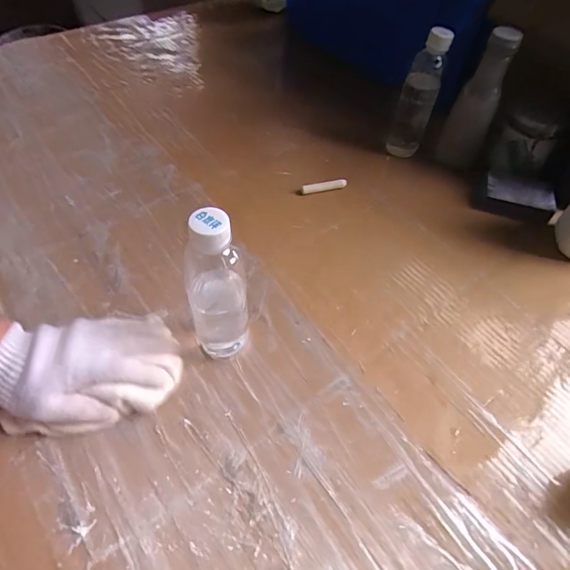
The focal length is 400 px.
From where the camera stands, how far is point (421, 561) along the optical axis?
33.5 centimetres

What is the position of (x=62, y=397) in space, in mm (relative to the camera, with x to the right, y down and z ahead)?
(-200, 102, 361)

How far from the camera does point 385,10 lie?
33.27 inches

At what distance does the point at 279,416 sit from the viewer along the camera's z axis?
1.336 feet

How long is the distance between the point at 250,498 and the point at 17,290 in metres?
0.370

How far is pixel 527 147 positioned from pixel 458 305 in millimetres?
284

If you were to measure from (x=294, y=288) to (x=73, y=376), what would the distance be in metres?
0.260

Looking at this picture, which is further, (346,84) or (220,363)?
(346,84)

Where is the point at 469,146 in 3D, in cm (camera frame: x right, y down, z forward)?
(30.4, -22.8, 64.7)

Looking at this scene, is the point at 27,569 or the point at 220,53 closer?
the point at 27,569

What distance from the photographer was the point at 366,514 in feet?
1.166

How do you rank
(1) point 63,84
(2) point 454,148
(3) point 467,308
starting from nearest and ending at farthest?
(3) point 467,308 → (2) point 454,148 → (1) point 63,84

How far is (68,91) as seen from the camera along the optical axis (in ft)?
2.439

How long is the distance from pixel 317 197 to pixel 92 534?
487 millimetres

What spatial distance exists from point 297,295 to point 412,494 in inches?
9.75

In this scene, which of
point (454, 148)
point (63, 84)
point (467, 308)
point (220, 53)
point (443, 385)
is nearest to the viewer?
point (443, 385)

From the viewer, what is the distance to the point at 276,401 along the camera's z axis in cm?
41.6

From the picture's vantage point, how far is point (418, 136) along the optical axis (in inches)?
26.39

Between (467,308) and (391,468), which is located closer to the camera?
(391,468)

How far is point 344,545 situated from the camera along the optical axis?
34.1 cm

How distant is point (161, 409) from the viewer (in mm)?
403

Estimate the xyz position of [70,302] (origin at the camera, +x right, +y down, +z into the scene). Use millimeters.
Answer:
(-254, 21, 472)

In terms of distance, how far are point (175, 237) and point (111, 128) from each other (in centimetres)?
29.1
